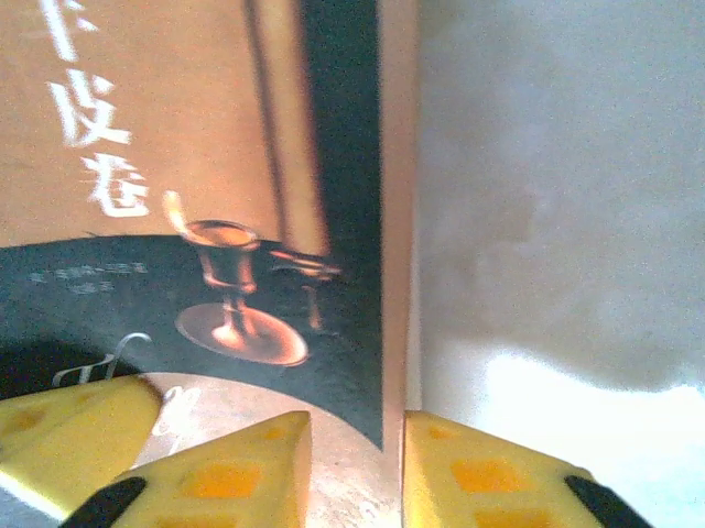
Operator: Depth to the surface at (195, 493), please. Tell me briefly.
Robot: It's about 6.1 centimeters away.
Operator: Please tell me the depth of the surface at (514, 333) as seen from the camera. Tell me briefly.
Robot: The surface at (514, 333) sits about 9.5 centimeters away.
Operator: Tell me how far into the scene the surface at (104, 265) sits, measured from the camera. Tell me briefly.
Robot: I'd say 10.4 centimeters.
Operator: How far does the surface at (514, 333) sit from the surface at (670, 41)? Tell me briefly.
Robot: Looks like 5.8 centimeters.
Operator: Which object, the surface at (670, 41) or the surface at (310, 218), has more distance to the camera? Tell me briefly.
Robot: The surface at (310, 218) lies farther out.
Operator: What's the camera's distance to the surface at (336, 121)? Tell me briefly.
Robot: Close to 7.4 centimeters.
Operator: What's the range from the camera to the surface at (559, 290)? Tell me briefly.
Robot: Looks like 8.5 centimeters.
